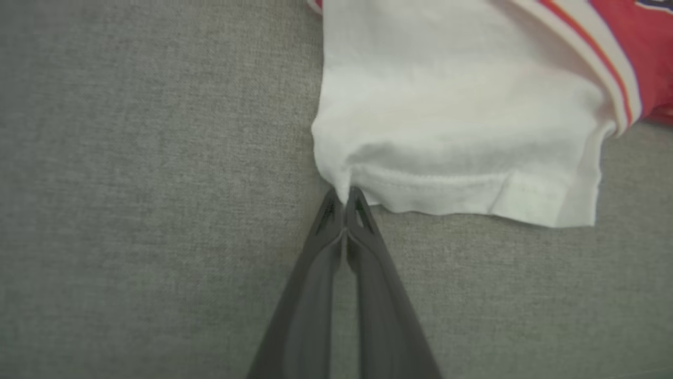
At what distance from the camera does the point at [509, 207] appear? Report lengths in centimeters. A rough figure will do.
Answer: Approximately 11 cm
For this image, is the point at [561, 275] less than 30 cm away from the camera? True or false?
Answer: True
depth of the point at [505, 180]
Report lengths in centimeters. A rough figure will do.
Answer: Approximately 11 cm
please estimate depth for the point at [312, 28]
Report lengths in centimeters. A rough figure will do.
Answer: Approximately 11 cm
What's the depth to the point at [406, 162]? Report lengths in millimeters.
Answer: Approximately 97 mm
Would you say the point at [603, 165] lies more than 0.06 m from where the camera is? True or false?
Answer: True
